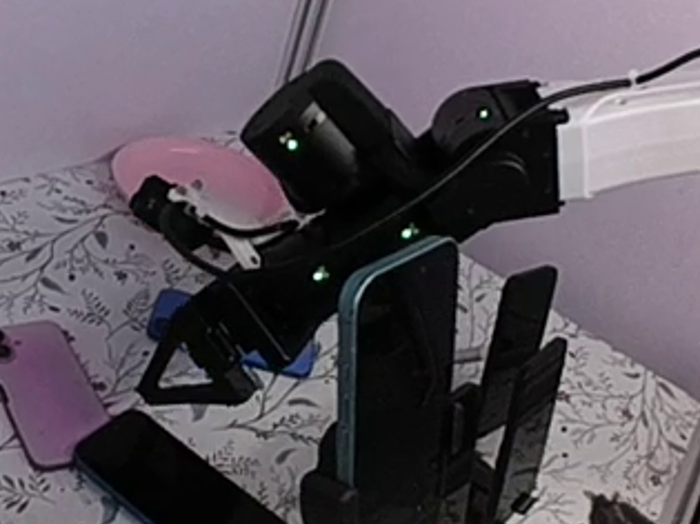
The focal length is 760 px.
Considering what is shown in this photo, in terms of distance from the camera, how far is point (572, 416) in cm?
71.7

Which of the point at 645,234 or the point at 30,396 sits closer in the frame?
the point at 30,396

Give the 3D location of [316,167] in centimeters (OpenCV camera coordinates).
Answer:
(-1.8, -5.1, 40.6)

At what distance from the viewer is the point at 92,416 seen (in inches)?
20.70

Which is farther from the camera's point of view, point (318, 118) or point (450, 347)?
point (318, 118)

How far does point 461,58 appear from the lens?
903mm

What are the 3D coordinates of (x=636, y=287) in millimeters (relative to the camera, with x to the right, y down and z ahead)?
(338, 36, 856)

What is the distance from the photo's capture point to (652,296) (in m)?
0.846

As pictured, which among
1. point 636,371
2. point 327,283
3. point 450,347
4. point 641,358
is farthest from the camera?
point 641,358

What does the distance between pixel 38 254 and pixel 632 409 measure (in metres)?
0.613

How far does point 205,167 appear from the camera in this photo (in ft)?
2.912

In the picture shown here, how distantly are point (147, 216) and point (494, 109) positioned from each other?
22.2 centimetres

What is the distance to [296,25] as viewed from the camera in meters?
1.003

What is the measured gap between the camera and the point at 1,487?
0.452 meters

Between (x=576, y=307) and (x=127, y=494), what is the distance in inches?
24.04

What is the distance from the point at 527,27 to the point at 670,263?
1.042 feet

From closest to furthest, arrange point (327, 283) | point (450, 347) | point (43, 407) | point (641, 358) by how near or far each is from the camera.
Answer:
point (450, 347)
point (327, 283)
point (43, 407)
point (641, 358)

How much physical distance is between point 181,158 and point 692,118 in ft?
2.050

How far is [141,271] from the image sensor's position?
2.289ft

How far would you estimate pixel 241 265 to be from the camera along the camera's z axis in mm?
457

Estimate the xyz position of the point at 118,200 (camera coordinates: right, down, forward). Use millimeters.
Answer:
(-247, -63, 784)

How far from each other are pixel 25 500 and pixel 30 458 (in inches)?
1.34

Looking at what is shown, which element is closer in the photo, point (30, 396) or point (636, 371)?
point (30, 396)
